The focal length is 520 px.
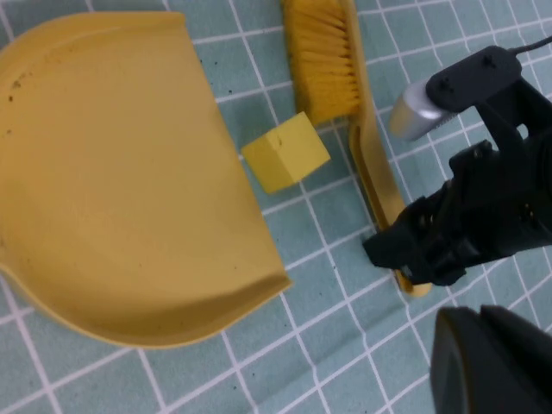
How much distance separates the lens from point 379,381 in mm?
364

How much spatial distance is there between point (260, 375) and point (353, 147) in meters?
0.18

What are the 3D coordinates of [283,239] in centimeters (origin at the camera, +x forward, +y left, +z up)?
(34.4, -0.7, -1.7)

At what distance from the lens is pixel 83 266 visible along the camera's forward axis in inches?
10.82

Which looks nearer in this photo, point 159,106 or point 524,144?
point 524,144

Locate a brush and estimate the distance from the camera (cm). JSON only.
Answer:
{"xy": [332, 60], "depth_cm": 37.9}

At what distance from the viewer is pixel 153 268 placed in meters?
0.29

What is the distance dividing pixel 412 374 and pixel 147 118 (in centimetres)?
25.7

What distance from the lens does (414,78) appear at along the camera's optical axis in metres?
0.44

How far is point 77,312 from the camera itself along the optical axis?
0.882ft

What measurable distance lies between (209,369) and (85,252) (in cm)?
9.7

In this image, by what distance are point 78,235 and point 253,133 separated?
13.3 cm

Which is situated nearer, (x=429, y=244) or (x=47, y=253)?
(x=47, y=253)

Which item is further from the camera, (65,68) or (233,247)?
(233,247)

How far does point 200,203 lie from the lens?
12.46 inches

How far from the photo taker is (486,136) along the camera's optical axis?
0.48m

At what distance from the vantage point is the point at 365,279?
1.228 ft

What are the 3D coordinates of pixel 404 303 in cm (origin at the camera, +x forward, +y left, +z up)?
(38.9, -9.8, -6.6)
